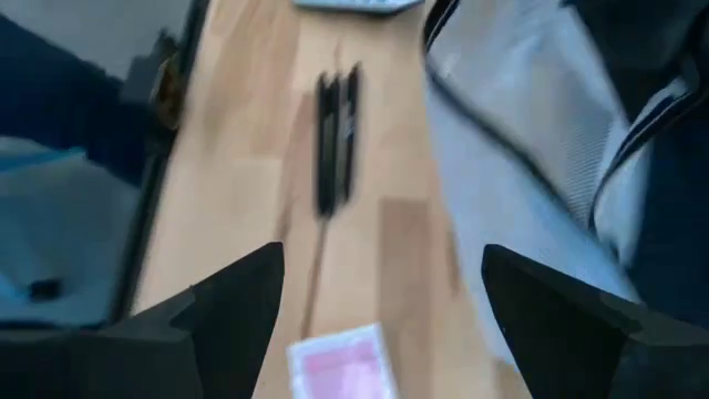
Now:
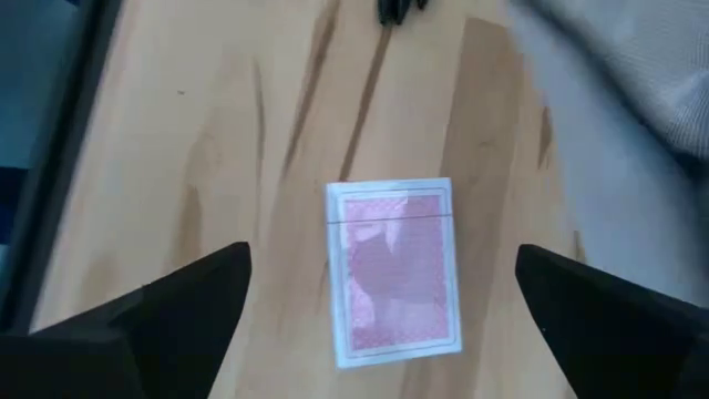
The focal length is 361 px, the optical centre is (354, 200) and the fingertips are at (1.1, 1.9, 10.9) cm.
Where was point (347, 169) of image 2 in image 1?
[306, 328]
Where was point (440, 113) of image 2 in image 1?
[369, 274]
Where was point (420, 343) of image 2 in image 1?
out of view
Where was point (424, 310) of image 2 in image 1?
out of view
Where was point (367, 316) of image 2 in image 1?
out of view
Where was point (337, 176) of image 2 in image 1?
[298, 337]
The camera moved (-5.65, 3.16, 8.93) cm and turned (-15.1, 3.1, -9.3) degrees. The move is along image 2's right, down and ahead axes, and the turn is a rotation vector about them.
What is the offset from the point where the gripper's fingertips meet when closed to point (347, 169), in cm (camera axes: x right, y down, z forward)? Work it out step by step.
Match in image 1: (306, 328)
Lens distortion: small
With the camera's turn undone = (306, 328) rotated by (15.1, -3.1, 9.3) degrees = (277, 219)
Shift in x = 277 - 347 = -70 px
Pixels from centre = 277 - 354 = -77 px
Depth = (focal length * move right - pixels from centre * move ahead) / shift = (361 * (-5.65) - (-77) * 8.93) / (-70) = (-2039.65 - (-687.61)) / (-70) = -1352.04 / (-70) = 19.3 cm
Right of the camera = (x - centre x) * depth / focal length = (347 - 354) * 19.3 / 361 = -0.4 cm
Down from the camera = (y - centre y) * depth / focal length = (169 - 200) * 19.3 / 361 = -1.7 cm
From the fingertips = (right, down, depth) - fingertips = (-0.4, -1.7, 19.3) - (1.1, 1.9, 10.9) = (-1.5, -3.6, 8.4) cm
Is that point where the fingertips would close? no
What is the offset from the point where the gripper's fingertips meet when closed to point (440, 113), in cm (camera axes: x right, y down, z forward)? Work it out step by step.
Match in image 1: (369, 274)
Lens distortion: small
With the camera's turn undone = (369, 274) rotated by (15.1, -3.1, 9.3) degrees = (345, 178)
Shift in x = 345 - 440 = -95 px
Pixels from centre = 345 - 354 = -9 px
Depth = (focal length * move right - pixels from centre * move ahead) / shift = (361 * (-5.65) - (-9) * 8.93) / (-95) = (-2039.65 - (-80.37)) / (-95) = -1959.28 / (-95) = 20.6 cm
Right of the camera = (x - centre x) * depth / focal length = (440 - 354) * 20.6 / 361 = 4.9 cm
Down from the camera = (y - centre y) * depth / focal length = (113 - 200) * 20.6 / 361 = -5.0 cm
From the fingertips = (right, down, depth) - fingertips = (4.9, -5.0, 20.6) - (1.1, 1.9, 10.9) = (3.8, -6.9, 9.7) cm
Is that point where the fingertips would close? no
